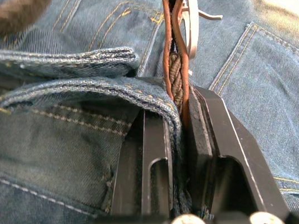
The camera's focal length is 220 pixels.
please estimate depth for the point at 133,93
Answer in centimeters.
Around 7.1 centimetres
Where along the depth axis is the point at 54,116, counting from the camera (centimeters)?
Around 10.4 centimetres
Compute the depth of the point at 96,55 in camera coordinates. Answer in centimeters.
Around 7.4 centimetres
